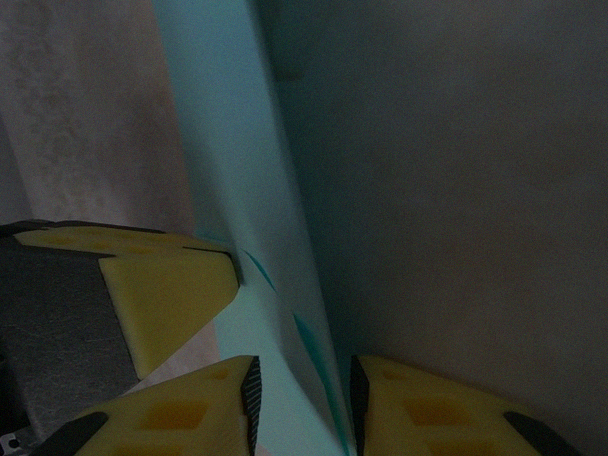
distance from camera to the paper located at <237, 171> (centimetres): 11.1
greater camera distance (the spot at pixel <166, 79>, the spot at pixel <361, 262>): spot at pixel <166, 79>
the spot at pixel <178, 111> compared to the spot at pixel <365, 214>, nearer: spot at pixel <365, 214>
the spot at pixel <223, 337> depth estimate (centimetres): 15.4
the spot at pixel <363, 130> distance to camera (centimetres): 7.8
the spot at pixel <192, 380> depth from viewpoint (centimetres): 7.6
